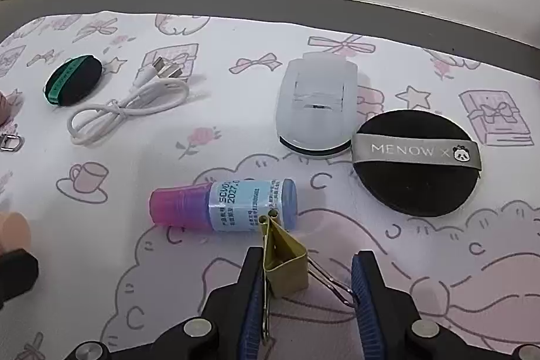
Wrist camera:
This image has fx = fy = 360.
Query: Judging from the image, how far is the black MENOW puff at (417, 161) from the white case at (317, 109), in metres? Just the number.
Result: 0.051
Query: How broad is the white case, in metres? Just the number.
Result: 0.037
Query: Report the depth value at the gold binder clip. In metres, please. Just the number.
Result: 0.125
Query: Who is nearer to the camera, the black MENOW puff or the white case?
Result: black MENOW puff
